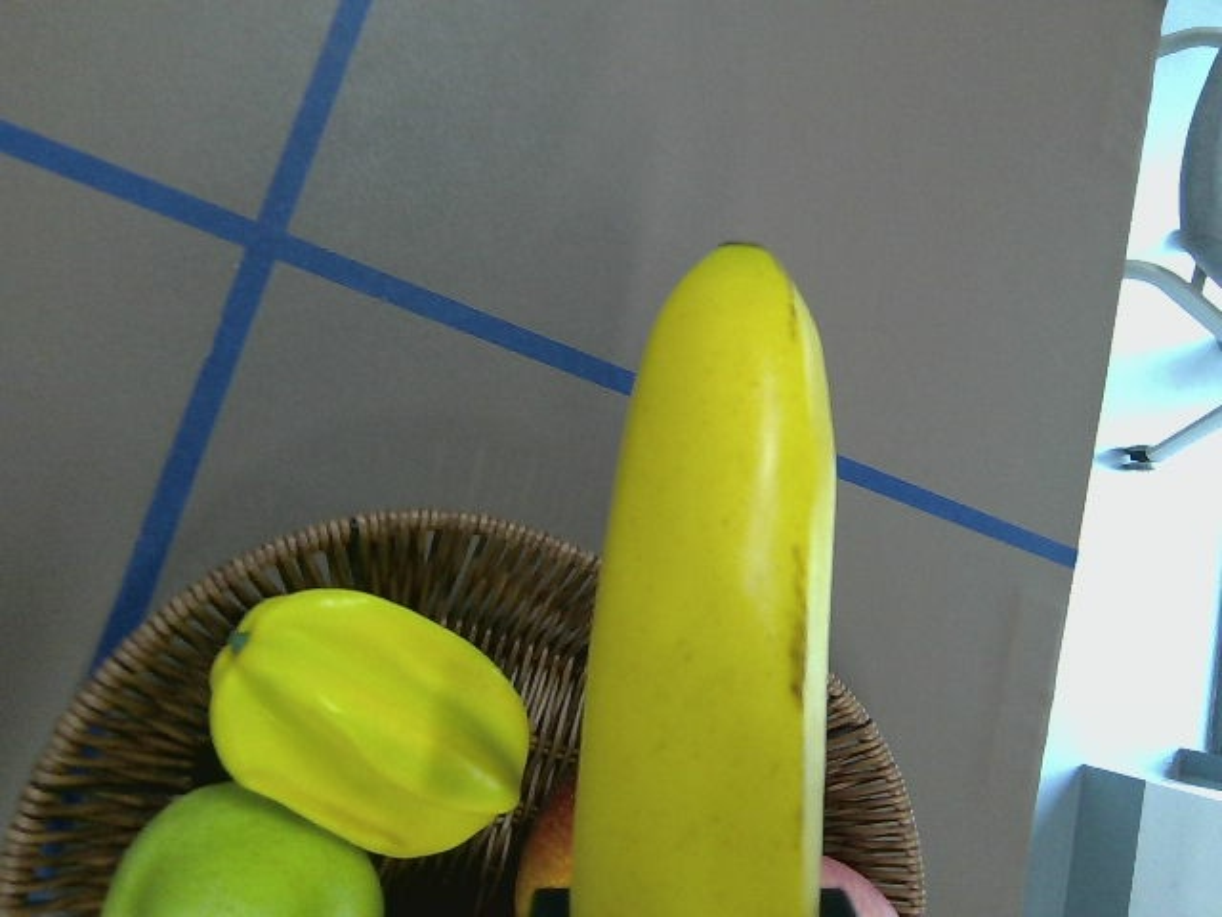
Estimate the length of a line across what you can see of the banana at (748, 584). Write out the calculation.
True size ≈ 3.6 cm
Opposite edges: (600, 577), (829, 588)
Size in the image = √((829 - 600)² + (588 - 577)²) = 229 px
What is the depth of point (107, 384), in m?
0.29
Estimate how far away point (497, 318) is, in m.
0.35
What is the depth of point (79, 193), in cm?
29.6
